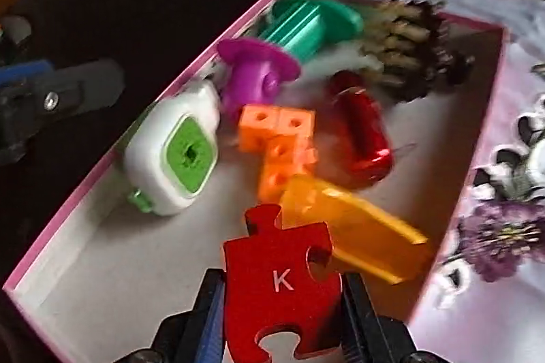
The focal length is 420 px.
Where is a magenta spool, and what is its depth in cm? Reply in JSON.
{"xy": [251, 74], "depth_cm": 24.6}
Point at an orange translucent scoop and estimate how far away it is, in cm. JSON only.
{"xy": [353, 227], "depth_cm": 17.6}
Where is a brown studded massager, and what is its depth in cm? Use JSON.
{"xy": [411, 47], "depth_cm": 21.7}
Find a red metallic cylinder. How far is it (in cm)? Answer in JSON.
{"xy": [363, 132], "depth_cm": 21.5}
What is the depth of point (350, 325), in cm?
9.6
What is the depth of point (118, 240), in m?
0.23
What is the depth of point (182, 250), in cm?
21.8
